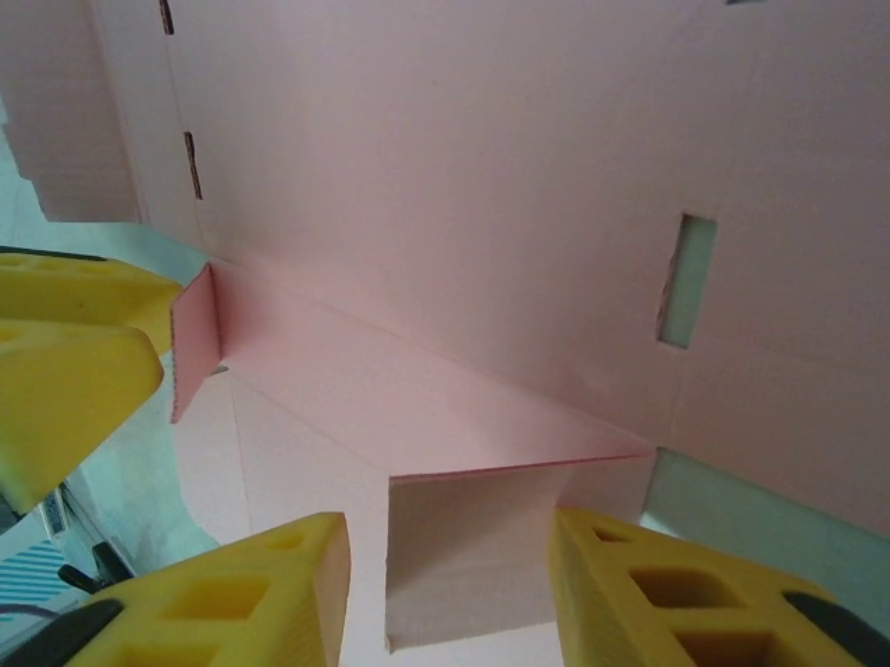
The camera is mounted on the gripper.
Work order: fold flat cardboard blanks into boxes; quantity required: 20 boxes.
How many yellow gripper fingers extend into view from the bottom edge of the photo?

Two gripper fingers.

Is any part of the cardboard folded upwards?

Yes, some of the cardboard flaps are folded upwards.

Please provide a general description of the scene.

A partly folded piece of pinkish cardboard with slots and flaps lies on a pale greenish surface. Yellow gripper fingers extend into view from the bottom edge, and further yellow parts are visible at the left. A few other items, including something with blue and white stripes, appear in the lower left corner.

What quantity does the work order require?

The work order requires 20 boxes.

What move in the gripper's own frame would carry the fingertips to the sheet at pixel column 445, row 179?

0.0 cm to the left / 5.3 cm up / 4.0 cm forward

